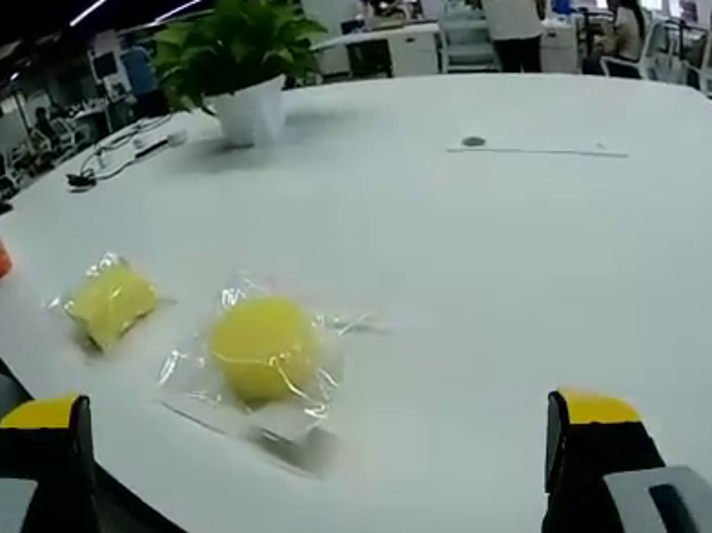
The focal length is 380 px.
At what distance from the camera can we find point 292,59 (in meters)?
0.665

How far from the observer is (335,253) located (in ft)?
1.304

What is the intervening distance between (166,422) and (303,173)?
43.1 centimetres

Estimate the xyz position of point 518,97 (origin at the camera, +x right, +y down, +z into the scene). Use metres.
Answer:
(0.368, -0.363, 0.737)

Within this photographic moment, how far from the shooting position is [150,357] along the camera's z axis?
313 millimetres

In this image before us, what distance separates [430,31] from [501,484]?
3186mm

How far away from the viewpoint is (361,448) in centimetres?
22.5

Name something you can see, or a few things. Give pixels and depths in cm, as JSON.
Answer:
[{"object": "round block", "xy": [263, 348], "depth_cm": 25.5}]

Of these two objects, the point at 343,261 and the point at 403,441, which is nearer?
the point at 403,441

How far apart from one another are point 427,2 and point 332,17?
4.732 feet

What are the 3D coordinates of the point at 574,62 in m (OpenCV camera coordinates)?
(1.788, -1.547, 2.369)

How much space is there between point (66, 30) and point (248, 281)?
22.244ft

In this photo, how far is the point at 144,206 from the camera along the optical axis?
615 mm

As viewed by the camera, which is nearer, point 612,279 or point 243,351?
point 243,351

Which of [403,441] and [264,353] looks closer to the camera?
[403,441]

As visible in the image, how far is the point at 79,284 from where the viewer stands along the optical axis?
0.437 m

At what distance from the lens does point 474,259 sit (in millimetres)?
350

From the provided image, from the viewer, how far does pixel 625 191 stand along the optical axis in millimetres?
385
